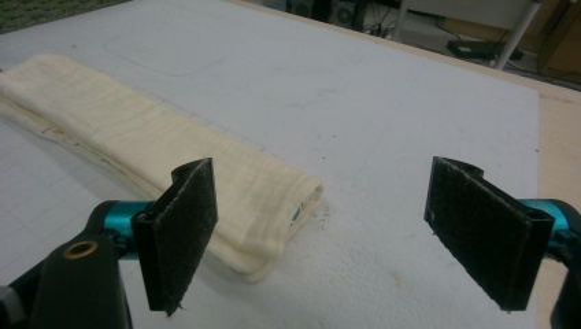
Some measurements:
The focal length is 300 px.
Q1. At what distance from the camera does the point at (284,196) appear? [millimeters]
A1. approx. 177 mm

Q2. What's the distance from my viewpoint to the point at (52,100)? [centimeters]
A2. approx. 24.0 cm

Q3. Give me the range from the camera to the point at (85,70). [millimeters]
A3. approx. 273 mm

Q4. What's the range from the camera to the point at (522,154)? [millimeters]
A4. approx. 255 mm

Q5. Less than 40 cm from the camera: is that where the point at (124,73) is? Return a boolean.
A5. true

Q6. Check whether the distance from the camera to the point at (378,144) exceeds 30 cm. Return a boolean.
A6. false

